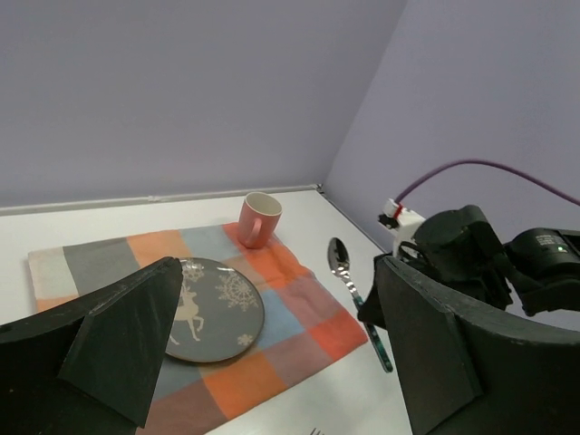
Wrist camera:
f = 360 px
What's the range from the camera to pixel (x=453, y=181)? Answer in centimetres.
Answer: 84.2
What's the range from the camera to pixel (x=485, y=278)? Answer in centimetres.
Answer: 36.0
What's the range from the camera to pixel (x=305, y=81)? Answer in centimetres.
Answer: 84.8
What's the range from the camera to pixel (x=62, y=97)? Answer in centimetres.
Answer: 58.1
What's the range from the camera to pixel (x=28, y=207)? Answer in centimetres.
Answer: 64.0
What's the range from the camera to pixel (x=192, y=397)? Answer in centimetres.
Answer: 47.1
